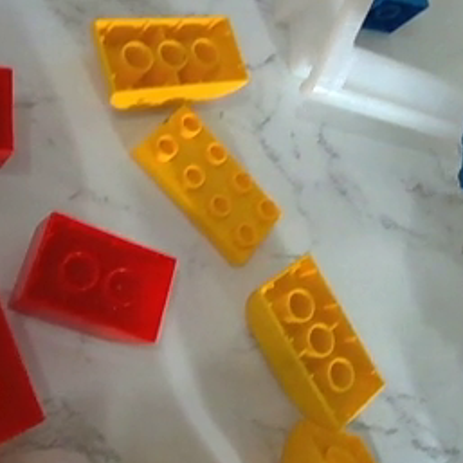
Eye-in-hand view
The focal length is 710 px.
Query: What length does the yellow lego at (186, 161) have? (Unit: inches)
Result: 2.4 in
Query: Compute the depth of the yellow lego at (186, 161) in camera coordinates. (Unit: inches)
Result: 11.3 in
